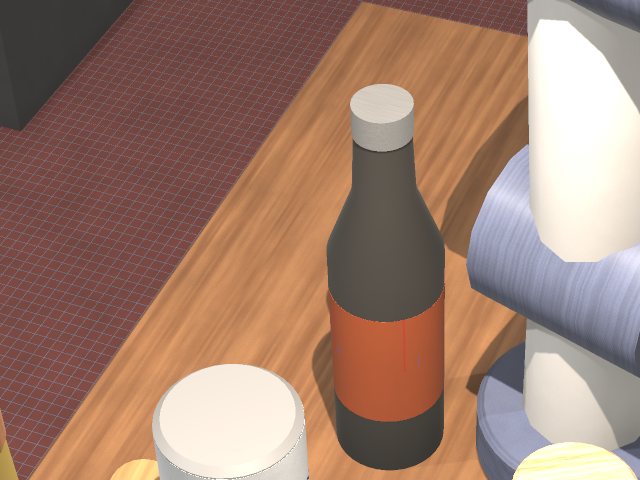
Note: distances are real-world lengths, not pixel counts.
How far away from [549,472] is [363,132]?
0.590ft

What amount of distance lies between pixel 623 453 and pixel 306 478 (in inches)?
6.77

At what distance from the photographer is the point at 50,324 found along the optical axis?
2.373 metres

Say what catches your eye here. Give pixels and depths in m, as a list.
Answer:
- bottle (386,294): 0.877 m

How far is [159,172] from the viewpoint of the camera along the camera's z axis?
2.596m

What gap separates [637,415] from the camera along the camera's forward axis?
0.916 meters

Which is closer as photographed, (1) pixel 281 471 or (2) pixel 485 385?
(1) pixel 281 471

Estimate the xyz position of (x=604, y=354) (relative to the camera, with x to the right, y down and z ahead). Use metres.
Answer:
(0.137, 0.055, 0.850)

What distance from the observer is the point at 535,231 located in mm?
848

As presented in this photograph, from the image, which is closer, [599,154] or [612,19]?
[612,19]

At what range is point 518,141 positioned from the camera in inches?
46.06

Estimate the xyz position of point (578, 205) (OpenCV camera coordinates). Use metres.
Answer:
(0.118, -0.016, 0.809)

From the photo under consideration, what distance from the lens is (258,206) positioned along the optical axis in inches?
44.62

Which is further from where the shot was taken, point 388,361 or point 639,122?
point 388,361

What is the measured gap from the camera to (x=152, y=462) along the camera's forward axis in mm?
979

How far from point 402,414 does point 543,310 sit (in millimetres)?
118

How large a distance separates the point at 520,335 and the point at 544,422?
11.8cm

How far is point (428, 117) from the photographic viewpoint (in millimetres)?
1193
